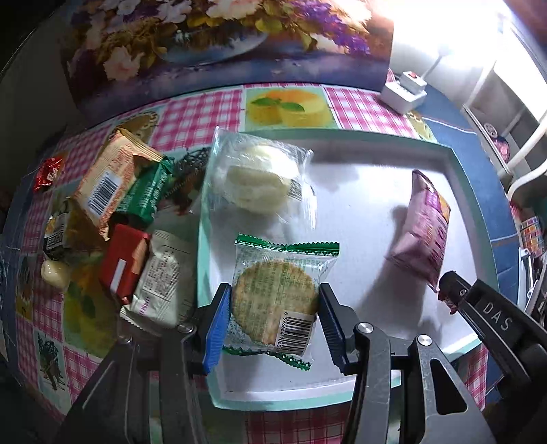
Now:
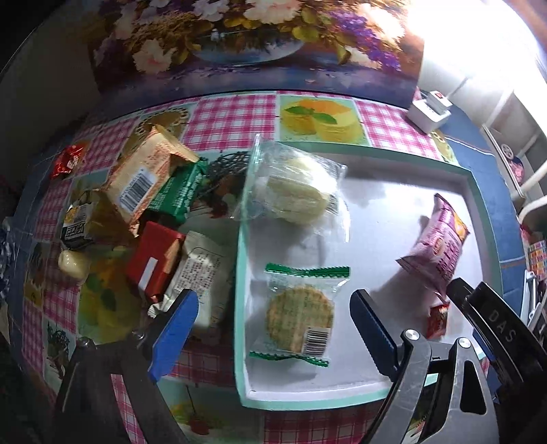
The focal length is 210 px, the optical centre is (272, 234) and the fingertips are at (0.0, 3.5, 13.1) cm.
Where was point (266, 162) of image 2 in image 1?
[226, 153]
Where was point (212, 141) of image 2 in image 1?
[179, 140]
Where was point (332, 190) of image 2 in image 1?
[293, 174]
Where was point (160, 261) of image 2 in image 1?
[128, 262]
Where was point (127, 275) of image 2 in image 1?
[100, 278]
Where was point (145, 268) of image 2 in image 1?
[115, 270]
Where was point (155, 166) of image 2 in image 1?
[119, 168]
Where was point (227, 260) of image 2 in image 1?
[192, 256]
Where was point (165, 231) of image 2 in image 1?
[131, 231]
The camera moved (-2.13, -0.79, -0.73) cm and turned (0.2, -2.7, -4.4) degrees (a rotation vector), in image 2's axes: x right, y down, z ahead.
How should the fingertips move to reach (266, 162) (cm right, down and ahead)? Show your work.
Same point in image 1: (226, 153)
Lens distortion: too large to triangulate
Depth ≈ 16.7 cm
Right of the camera ≈ -0.5 cm
Down from the camera ≈ -6.0 cm
From the fingertips = (right, down, depth) - fingertips = (-0.5, -6.0, 16.7) - (0.0, 3.5, 13.1) = (-0.5, -9.5, 3.6) cm
Between the fingers? no
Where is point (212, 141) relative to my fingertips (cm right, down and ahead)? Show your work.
Same point in image 1: (179, 140)
Lens distortion: too large to triangulate
Depth ≈ 23.6 cm
Right of the camera ≈ -7.5 cm
Down from the camera ≈ -11.7 cm
From the fingertips = (right, down, depth) - fingertips = (-7.5, -11.7, 23.6) - (0.0, 3.5, 13.1) = (-7.5, -15.2, 10.5) cm
Between the fingers? no
